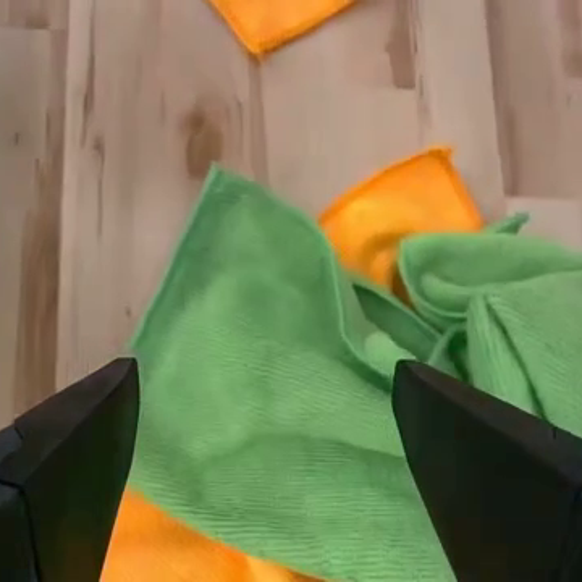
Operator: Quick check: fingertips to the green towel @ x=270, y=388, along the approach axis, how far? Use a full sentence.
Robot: The green towel @ x=270, y=388 lies ahead of the gripper tips, along the gripper axis, by 93 millimetres.
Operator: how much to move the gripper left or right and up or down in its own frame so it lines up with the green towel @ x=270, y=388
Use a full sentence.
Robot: The in-plane displacement from the gripper axis to the green towel @ x=270, y=388 amounts to 8 millimetres right and 54 millimetres down.
